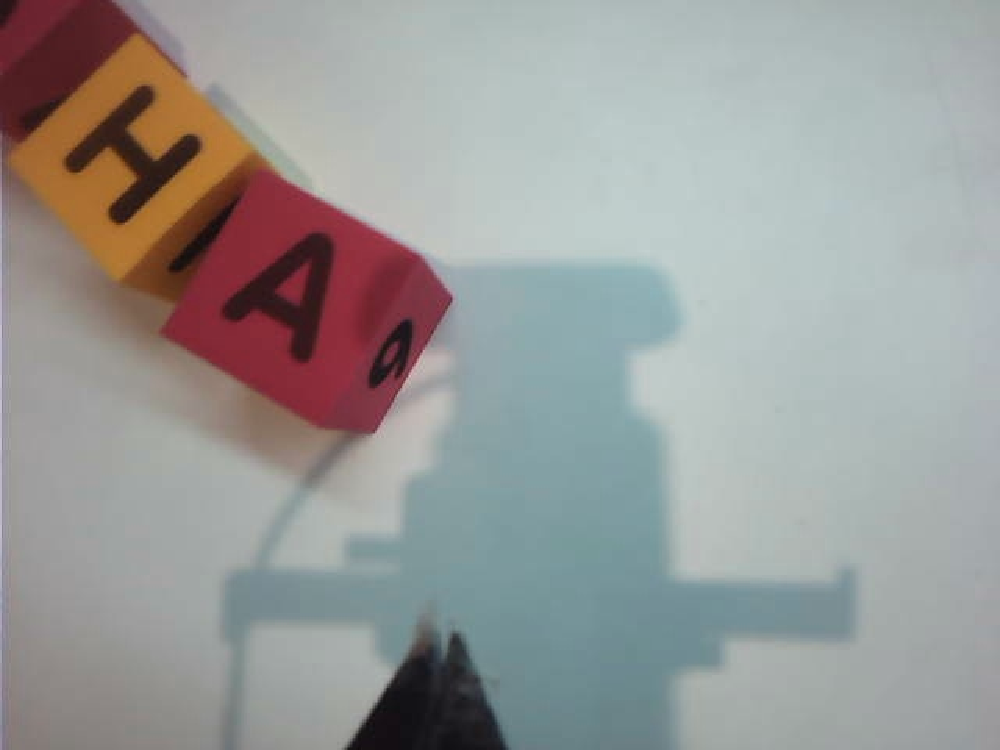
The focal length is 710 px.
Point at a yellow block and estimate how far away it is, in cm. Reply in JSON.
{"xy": [136, 163], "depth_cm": 18.9}
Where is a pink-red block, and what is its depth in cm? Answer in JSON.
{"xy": [310, 305], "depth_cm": 18.1}
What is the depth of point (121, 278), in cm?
18.7
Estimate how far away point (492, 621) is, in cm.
21.7
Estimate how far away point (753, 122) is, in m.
0.229
